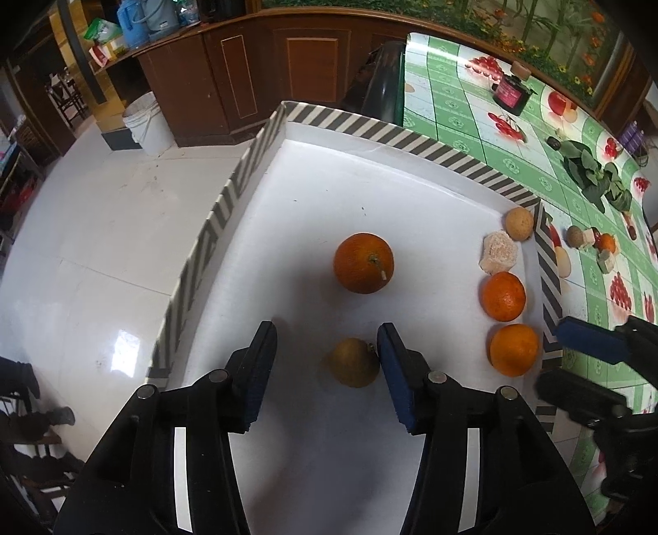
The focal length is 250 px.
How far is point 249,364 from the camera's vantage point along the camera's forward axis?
0.281 feet

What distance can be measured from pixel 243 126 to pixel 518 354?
58.46 inches

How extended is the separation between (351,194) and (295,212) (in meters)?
0.041

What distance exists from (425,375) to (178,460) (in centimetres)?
14.1

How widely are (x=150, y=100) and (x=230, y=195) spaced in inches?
64.15

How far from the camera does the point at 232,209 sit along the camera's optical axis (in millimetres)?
130

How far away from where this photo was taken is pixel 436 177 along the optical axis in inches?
6.81

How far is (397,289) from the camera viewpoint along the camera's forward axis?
0.477 ft

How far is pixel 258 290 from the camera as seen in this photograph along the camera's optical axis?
0.136m

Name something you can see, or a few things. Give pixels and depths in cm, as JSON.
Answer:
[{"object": "brownish-green fruit", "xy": [355, 363], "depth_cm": 11.3}, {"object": "white tray", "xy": [312, 185], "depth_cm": 16.5}]

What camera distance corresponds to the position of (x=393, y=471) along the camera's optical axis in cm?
10.5

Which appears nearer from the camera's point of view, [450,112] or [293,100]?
[450,112]

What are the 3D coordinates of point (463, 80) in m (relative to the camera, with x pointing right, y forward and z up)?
(0.240, 0.303, 0.329)

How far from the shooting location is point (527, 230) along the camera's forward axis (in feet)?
0.510

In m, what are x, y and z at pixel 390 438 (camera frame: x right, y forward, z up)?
(0.035, 0.113, -0.092)

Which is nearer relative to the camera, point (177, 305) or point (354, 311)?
point (177, 305)

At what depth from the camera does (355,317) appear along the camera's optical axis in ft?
0.449

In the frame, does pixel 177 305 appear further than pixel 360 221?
No
